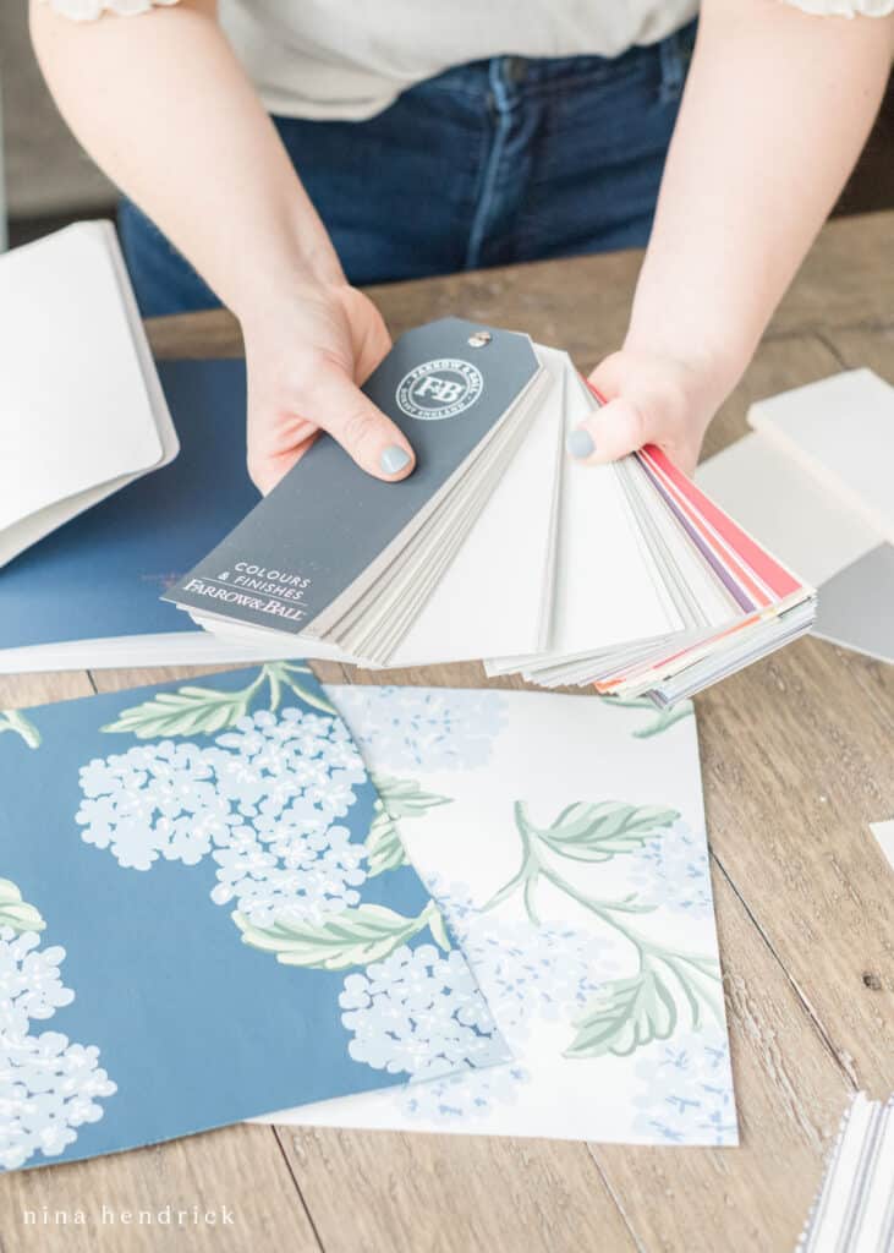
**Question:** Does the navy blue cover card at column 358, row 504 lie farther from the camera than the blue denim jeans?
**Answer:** Nope.

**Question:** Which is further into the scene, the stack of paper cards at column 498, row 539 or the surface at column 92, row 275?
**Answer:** Probably the surface at column 92, row 275.

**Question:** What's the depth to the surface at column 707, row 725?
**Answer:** The depth is 1.034 m.

